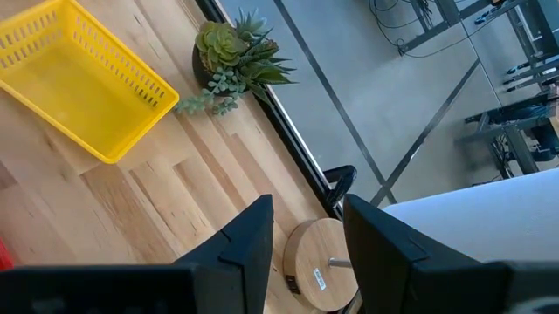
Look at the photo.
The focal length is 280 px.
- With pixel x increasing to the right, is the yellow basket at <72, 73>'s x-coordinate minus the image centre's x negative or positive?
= negative
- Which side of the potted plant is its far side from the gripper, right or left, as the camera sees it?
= left
